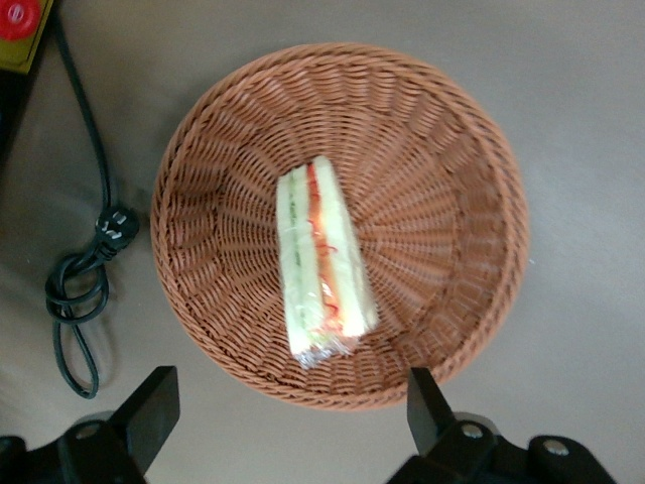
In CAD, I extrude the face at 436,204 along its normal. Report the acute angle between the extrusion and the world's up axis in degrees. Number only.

7

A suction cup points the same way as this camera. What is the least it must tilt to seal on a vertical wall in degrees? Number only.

74

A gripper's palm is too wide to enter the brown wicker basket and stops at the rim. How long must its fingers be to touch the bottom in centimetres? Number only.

4

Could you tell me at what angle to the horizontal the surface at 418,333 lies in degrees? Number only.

59

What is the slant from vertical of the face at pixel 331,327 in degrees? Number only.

63

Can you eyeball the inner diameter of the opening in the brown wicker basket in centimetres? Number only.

27

